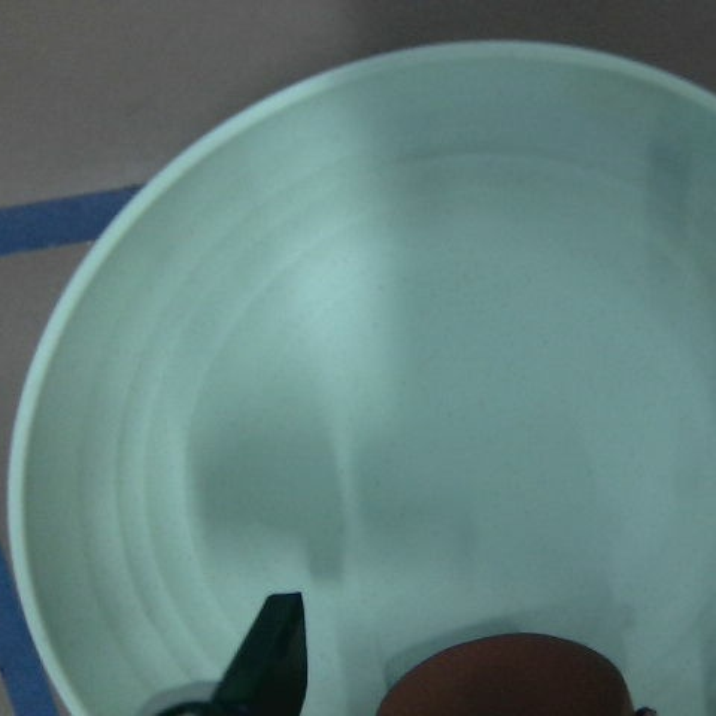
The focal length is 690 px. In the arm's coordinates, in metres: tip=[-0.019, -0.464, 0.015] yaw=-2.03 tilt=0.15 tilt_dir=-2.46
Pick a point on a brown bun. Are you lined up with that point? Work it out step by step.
Brown bun: at (504, 682)
Going straight down, the gripper lands at: (495, 568)
Offset right in the picture ≈ -0.001 m
Offset up in the picture ≈ -0.022 m
Picture right, in the arm's axes = (cos(yaw), sin(yaw)) = (cos(-2.03), sin(-2.03)) = (-0.443, -0.896)
Picture up, in the arm's axes = (-sin(yaw), cos(yaw)) = (0.896, -0.443)
Move = offset right × picture right + offset up × picture up = -0.001 × (-0.443, -0.896) + (-0.022) × (0.896, -0.443) = (-0.019, 0.011) m
Goal = tip + move = (-0.019, -0.464) + (-0.019, 0.011) = (-0.038, -0.453) m
Distance to move = √((-0.019)² + 0.011²) = 0.022 m
Lined up (within 0.02 m)? 0.022 ≥ 0.02, so no
